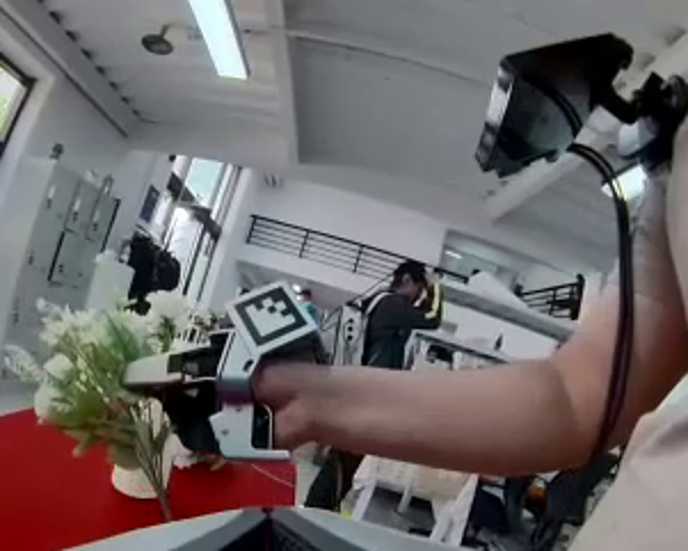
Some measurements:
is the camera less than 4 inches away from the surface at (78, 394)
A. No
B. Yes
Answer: A
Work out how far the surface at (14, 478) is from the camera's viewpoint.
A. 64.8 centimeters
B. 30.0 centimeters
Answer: B
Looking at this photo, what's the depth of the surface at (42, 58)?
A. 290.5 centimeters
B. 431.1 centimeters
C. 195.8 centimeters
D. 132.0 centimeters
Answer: C
